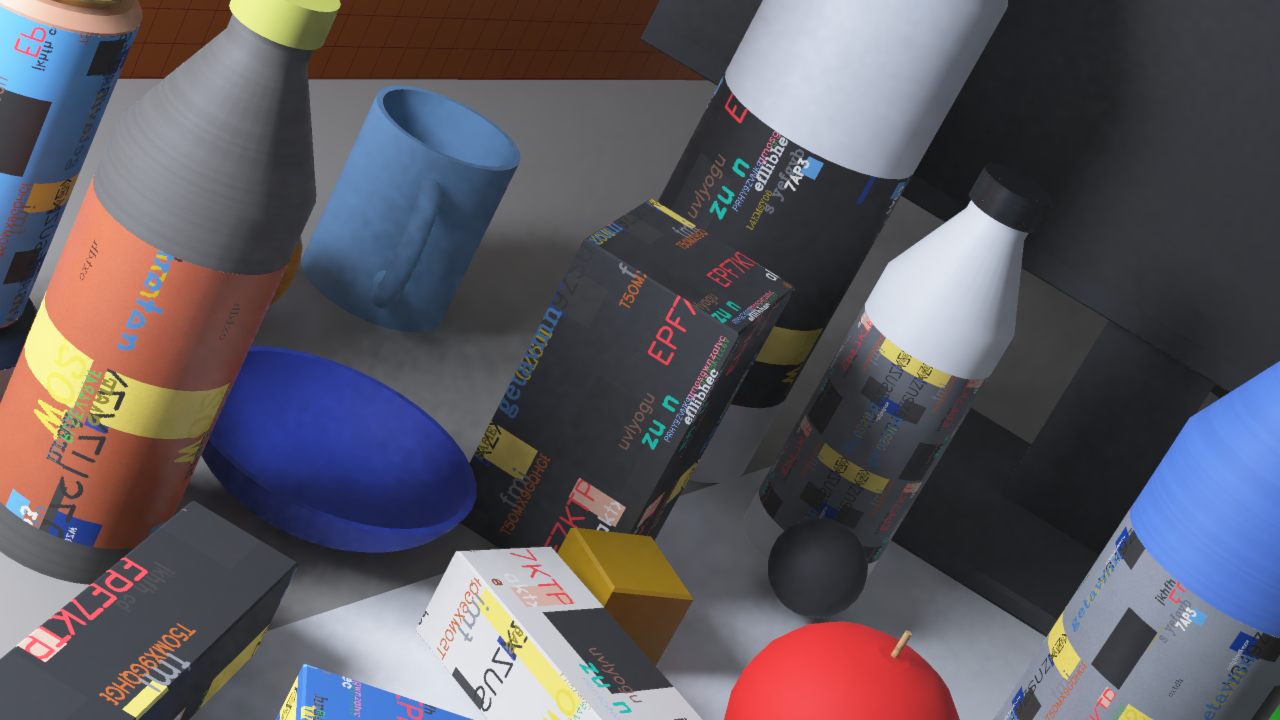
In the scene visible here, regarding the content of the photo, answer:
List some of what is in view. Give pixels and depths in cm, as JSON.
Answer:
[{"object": "ball", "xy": [817, 568], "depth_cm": 96.7}, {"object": "bottle", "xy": [160, 294], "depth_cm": 74.3}]

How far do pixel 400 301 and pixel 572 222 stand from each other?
0.694 ft

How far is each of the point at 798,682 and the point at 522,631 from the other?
9.3cm

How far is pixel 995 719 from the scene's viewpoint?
86.2 centimetres

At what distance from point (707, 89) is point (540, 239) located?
342mm

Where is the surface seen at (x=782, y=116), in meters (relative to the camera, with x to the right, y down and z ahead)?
(0.056, -0.096, 0.980)

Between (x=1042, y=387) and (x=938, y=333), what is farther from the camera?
(x=1042, y=387)

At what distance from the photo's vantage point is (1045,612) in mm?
1072

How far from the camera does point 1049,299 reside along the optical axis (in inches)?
57.67

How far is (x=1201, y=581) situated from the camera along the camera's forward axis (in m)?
0.790

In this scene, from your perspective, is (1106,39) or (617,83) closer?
(1106,39)

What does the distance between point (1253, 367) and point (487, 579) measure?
0.420 m

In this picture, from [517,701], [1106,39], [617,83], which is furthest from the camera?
[617,83]

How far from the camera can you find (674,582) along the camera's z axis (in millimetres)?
889

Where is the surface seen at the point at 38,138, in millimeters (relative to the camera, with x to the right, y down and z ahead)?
(-190, -70, 781)

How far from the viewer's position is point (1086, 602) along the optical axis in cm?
82.7

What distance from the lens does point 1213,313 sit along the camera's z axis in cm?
109.2

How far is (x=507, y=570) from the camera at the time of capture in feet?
2.766
